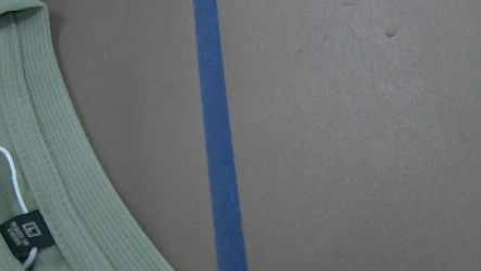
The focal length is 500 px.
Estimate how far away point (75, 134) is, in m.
0.195
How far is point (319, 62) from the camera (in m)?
0.203
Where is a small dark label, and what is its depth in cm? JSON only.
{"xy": [25, 233], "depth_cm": 17.6}
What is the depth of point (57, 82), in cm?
20.5
